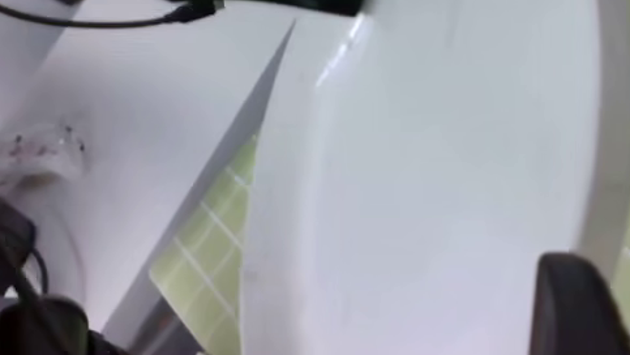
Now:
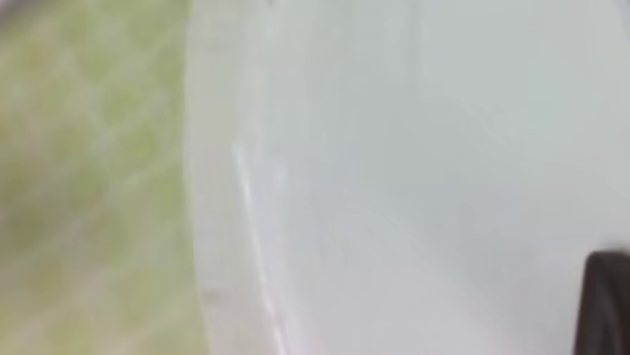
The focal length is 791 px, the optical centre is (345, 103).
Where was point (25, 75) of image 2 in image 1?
[243, 219]
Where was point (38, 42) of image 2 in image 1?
[246, 190]
